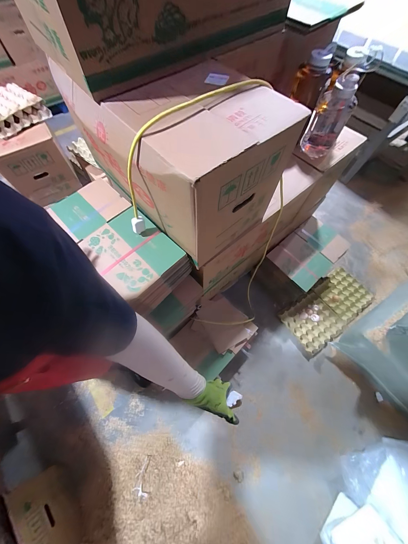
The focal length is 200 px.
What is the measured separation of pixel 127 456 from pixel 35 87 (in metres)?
2.75

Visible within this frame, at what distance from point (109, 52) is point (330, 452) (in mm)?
1581

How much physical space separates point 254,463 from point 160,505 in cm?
44.0

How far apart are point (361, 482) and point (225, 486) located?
1.827ft

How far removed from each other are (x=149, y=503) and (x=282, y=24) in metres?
1.74

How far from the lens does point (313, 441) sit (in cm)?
97.1

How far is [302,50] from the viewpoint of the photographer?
67.7 cm

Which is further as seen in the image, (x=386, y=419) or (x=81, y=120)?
(x=386, y=419)

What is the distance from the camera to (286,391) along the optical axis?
3.597ft

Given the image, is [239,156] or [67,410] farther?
[67,410]

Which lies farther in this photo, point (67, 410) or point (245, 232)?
point (67, 410)

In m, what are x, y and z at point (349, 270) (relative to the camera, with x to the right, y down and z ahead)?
(0.996, -0.006, 1.423)

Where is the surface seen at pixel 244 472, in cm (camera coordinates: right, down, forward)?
(18.4, 92.7, 92.2)

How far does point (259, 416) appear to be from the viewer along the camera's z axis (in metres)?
1.02

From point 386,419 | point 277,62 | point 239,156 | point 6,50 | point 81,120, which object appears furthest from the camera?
point 6,50

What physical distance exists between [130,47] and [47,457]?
1.54 m

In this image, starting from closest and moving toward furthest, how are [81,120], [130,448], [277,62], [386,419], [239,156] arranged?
[239,156] → [81,120] → [277,62] → [130,448] → [386,419]

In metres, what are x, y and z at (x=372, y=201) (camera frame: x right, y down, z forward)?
(1.439, -0.600, 1.788)

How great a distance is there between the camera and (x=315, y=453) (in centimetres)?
94.7

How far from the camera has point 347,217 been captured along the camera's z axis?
5.725ft

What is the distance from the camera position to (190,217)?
439mm

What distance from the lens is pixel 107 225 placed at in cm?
59.1

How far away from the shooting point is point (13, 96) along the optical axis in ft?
3.17
